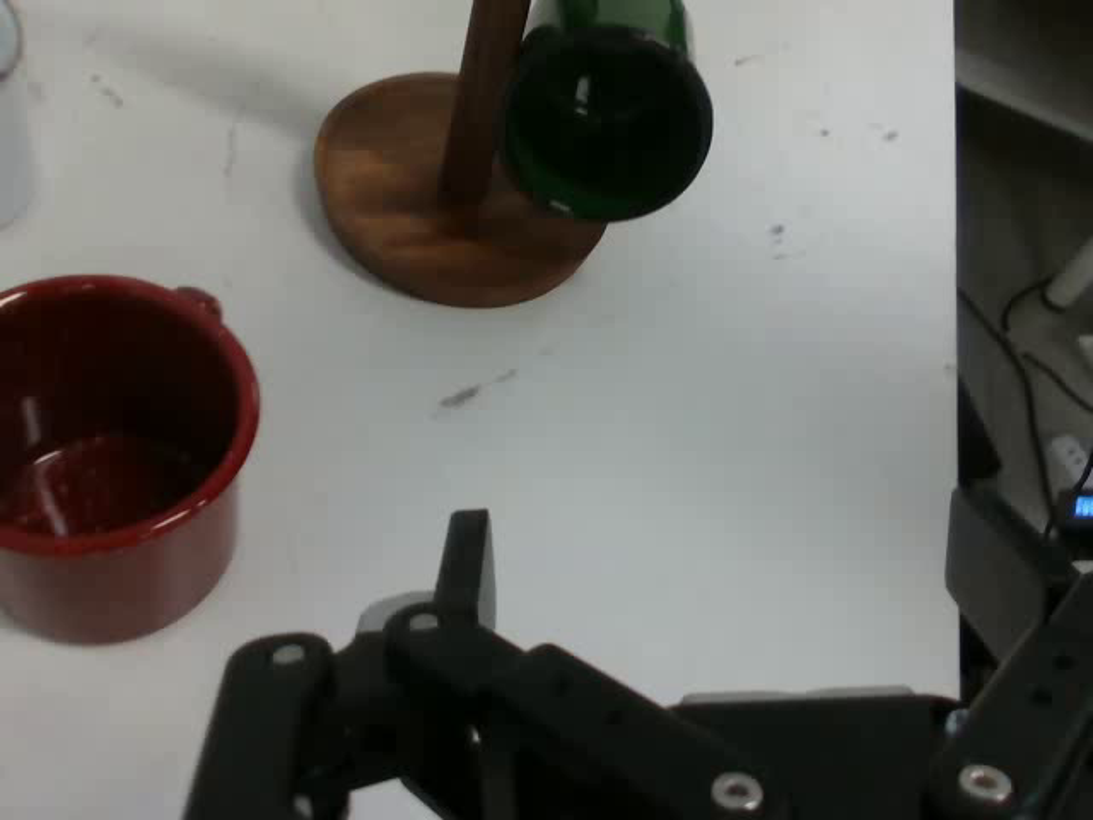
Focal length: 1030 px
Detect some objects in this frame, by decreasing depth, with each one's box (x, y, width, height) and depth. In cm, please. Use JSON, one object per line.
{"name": "green glass cup", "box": [500, 0, 214, 222], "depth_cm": 50.2}
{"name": "wooden mug holder", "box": [314, 0, 291, 308], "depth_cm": 50.1}
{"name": "white cup", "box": [0, 0, 32, 227], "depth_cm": 44.8}
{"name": "red enamel mug", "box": [0, 277, 260, 365], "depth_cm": 39.1}

